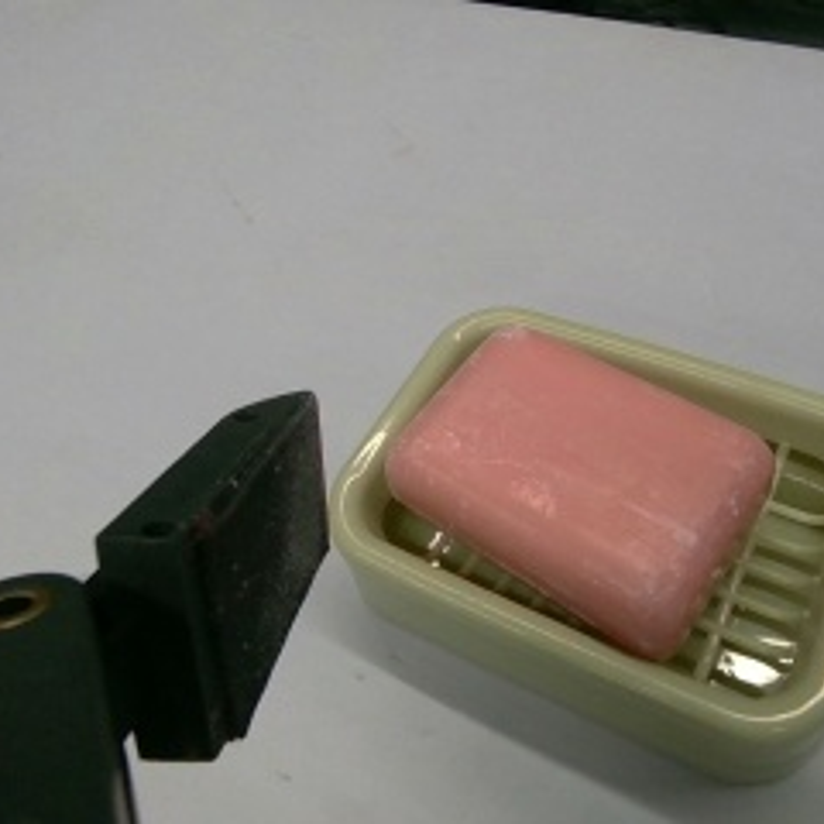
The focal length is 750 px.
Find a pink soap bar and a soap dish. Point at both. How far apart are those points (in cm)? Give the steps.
Pink soap bar: at (599, 482), depth ~ 16.0 cm
Soap dish: at (729, 705), depth ~ 14.2 cm
Gap across the image ~ 4.7 cm
Depth gap = 16.0 - 14.2 = 1.8 cm
Distance = sqrt(gap across the image**2 + depth gap**2) = sqrt(4.7**2 + 1.8**2) = 5.0 cm
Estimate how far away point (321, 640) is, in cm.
19.4
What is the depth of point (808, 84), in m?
0.313
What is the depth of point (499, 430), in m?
0.170
